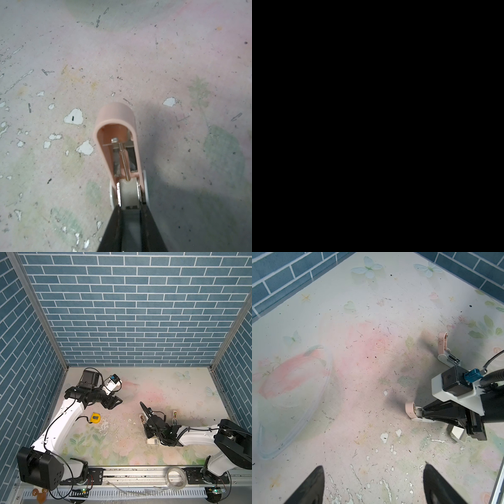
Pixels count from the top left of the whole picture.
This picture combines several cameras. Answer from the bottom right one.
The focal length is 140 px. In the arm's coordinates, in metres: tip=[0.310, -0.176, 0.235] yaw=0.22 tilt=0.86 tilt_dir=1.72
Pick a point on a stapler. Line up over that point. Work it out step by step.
Stapler: at (410, 409)
Going straight down, the gripper lands at: (362, 457)
Gap right in the picture ≈ 0.105 m
Gap up in the picture ≈ 0.092 m
Picture right, in the arm's axes = (cos(yaw), sin(yaw)) = (cos(0.22), sin(0.22)) = (0.976, 0.218)
Picture up, in the arm's axes = (-sin(yaw), cos(yaw)) = (-0.218, 0.976)
Move = gap right × picture right + gap up × picture up = 0.105 × (0.976, 0.218) + 0.092 × (-0.218, 0.976) = (0.082, 0.113) m
New position = tip + move = (0.310, -0.176) + (0.082, 0.113) = (0.392, -0.063) m
Distance to move = √(0.082² + 0.113²) = 0.140 m
Lined up to begin with (within 0.02 m)? 0.140 ≥ 0.02, so no
